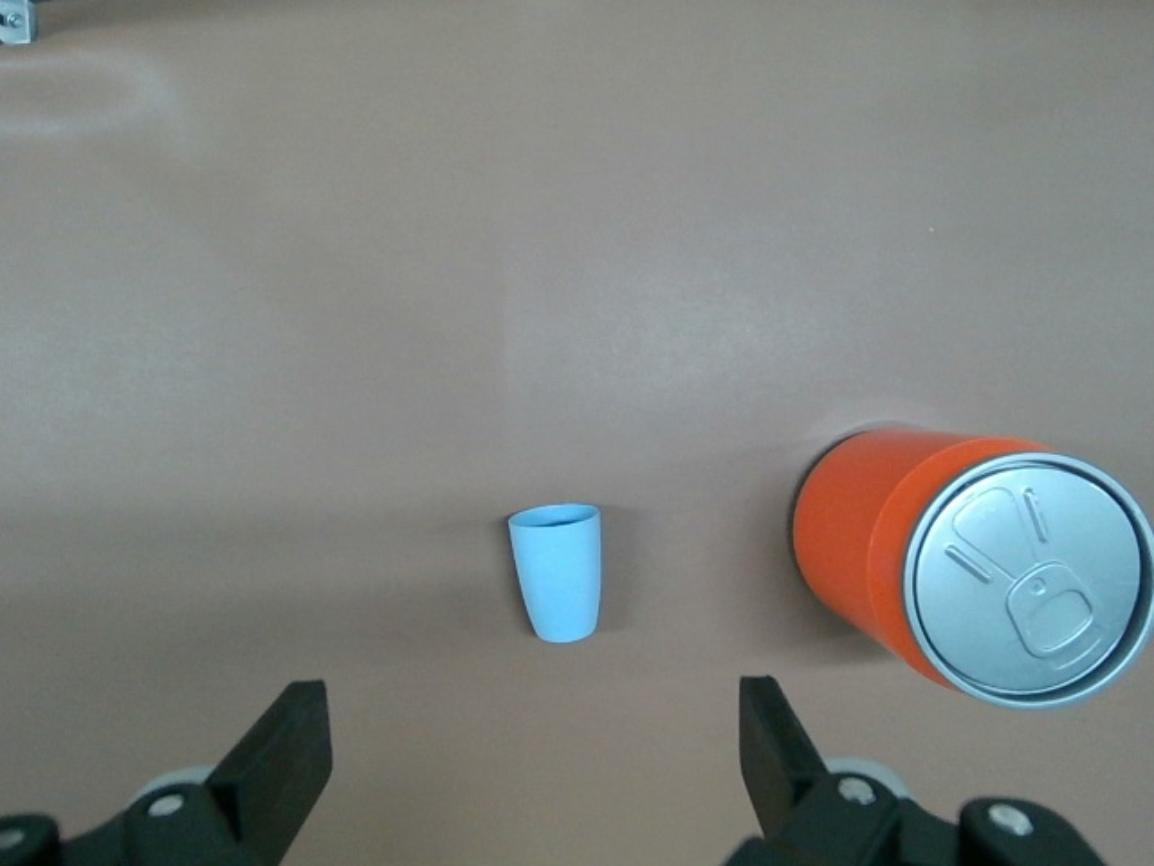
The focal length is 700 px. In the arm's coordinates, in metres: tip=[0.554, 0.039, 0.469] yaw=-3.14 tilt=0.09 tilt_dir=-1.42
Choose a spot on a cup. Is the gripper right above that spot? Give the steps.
Cup: at (554, 536)
Where the gripper would land: (572, 486)
Error right in the image ≈ -0.014 m
Error up in the image ≈ -0.034 m
Image right, in the arm's axes = (cos(yaw), sin(yaw)) = (cos(-3.14), sin(-3.14)) = (-1.000, -0.002)
Image up, in the arm's axes = (-sin(yaw), cos(yaw)) = (0.002, -1.000)
Move = error right × image right + error up × image up = -0.014 × (-1.000, -0.002) + (-0.034) × (0.002, -1.000) = (0.014, 0.034) m
New position = tip + move = (0.554, 0.039) + (0.014, 0.034) = (0.568, 0.073) m
Distance to move = √(0.014² + 0.034²) = 0.037 m
Lined up (within 0.02 m)? 0.037 ≥ 0.02, so no
